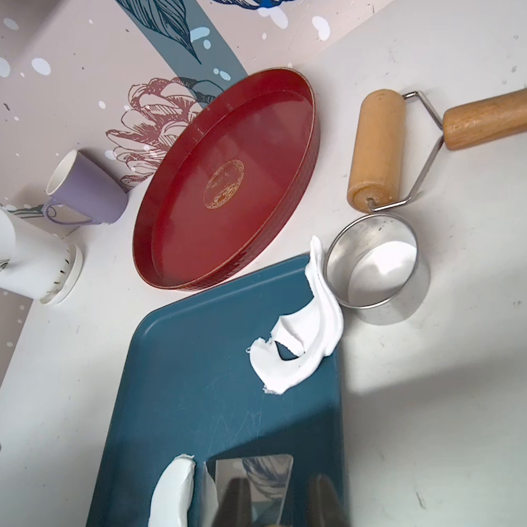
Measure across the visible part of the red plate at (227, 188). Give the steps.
Physical size ≈ 29.8 cm
Edge pixels: (155, 286), (305, 79)
Size in pixels = √((305 - 155)² + (286 - 79)²) = 256 px
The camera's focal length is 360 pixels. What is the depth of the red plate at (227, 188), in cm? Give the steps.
Depth = focal length × physical size / size in pixels = 360 × 29.8 / 256 = 41.9 cm
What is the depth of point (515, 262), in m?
0.224
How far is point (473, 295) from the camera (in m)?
0.231
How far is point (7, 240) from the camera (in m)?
0.568
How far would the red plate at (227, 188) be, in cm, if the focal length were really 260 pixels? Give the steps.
Depth = focal length × physical size / size in pixels = 260 × 29.8 / 256 = 30.3 cm
